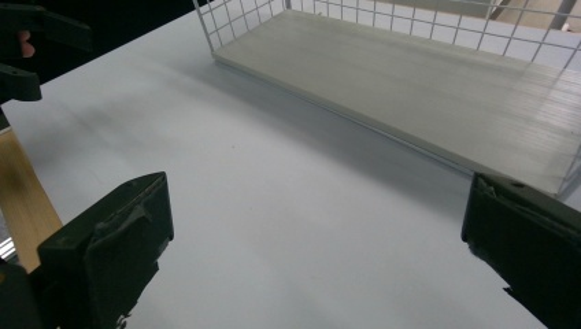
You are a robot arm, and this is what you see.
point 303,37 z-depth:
388 mm
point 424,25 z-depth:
385 mm
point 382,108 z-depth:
274 mm
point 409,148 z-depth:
259 mm
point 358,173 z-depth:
251 mm
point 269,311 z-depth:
190 mm
